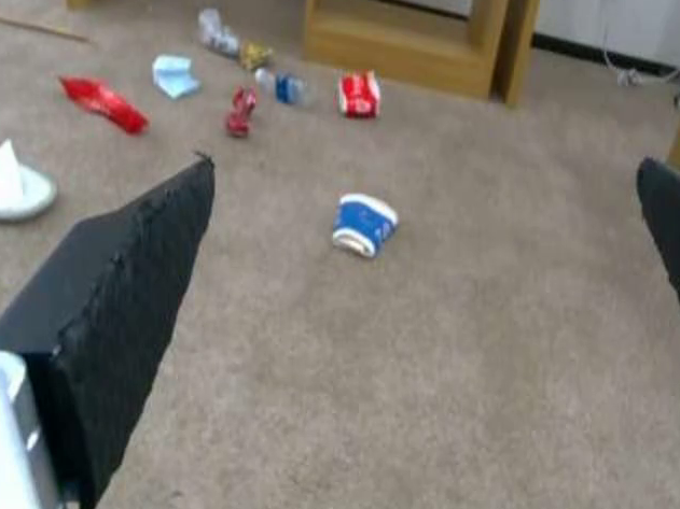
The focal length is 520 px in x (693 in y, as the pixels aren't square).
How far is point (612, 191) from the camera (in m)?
1.327
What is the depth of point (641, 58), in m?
2.237
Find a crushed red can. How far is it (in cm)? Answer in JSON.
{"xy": [358, 87], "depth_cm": 136.5}
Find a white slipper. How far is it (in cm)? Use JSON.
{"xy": [2, 189], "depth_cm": 81.6}
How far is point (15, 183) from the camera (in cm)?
82.6
